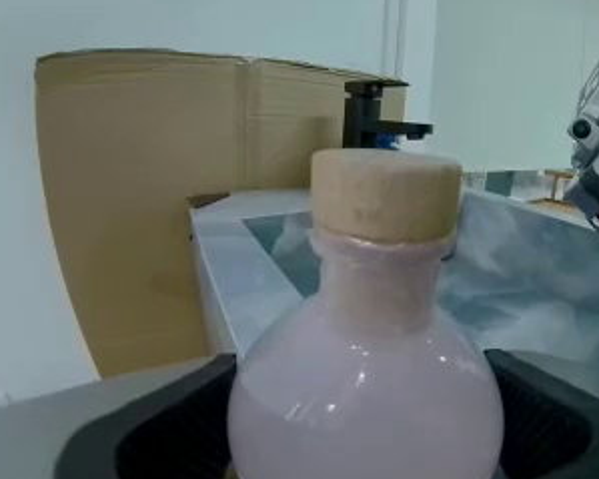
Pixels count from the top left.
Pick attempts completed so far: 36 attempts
Query: In terms of distance from the camera, by what margin does the point at (x=525, y=131) exceed the point at (x=539, y=257) in cm?
Result: 71.9 cm
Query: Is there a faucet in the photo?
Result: Yes, there is a black faucet behind the bottle.
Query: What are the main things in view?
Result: Stoppered bottle, sink, black faucet, cardboard, gripper
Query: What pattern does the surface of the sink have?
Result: It has a cloudy, marble-like pattern in grey, white and blue-green.
Query: What's the range from the camera to the point at (x=535, y=193) in cm?
Result: 135.2 cm
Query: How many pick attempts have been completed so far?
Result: 36 attempts
